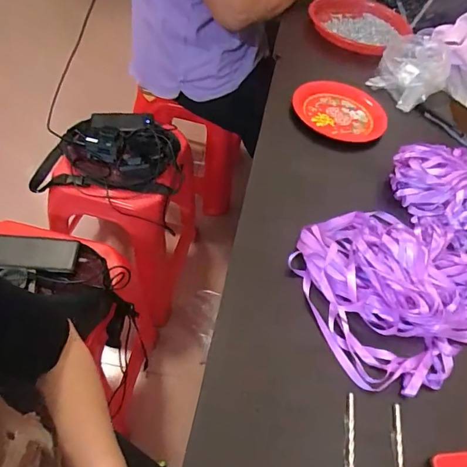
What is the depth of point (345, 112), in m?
0.712
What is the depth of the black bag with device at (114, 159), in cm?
98.0
